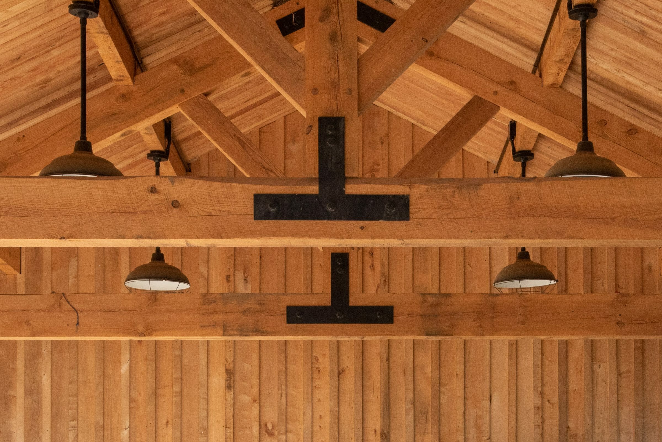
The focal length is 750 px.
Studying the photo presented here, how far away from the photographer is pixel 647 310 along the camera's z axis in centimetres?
580

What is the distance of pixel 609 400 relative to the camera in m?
7.29

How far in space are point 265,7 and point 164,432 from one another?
13.6 ft

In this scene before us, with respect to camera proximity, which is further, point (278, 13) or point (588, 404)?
point (588, 404)

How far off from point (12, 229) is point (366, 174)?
4786 mm

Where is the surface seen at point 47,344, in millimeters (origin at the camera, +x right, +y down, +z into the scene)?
(-2759, 1202, 7312)

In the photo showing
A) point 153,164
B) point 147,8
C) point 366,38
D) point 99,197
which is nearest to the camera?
point 99,197

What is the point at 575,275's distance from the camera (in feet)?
24.3

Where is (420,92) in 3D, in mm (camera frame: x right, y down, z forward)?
(797, -1150, 6727)

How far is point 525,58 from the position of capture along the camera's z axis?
511 cm

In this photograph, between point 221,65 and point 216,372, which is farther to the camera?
point 216,372

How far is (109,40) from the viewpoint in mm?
4461

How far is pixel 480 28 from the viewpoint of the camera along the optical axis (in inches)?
203

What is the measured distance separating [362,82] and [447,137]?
7.05ft

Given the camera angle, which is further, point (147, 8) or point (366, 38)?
point (366, 38)

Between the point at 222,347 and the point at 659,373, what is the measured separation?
4.26 meters

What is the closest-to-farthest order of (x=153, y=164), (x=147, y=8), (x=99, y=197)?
1. (x=99, y=197)
2. (x=147, y=8)
3. (x=153, y=164)

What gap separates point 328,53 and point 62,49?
212cm

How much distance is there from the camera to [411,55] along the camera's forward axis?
351 centimetres

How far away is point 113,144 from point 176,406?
267cm

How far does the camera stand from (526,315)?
5.84 meters

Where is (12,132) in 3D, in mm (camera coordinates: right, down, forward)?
(-2160, -602, 5105)

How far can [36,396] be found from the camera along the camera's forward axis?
726 centimetres
